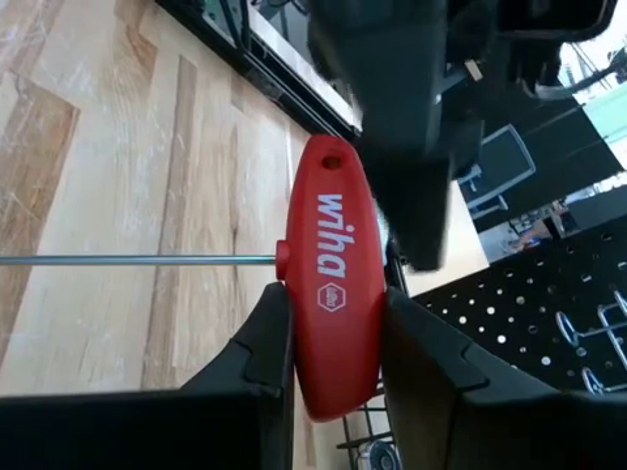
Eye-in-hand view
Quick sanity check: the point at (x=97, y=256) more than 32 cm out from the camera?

No.

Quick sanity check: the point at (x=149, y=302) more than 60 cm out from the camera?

No.

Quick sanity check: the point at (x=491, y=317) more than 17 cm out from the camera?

Yes.

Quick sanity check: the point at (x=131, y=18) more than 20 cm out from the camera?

Yes.

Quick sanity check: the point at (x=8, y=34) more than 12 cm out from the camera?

Yes.

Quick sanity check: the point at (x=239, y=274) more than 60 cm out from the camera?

No.

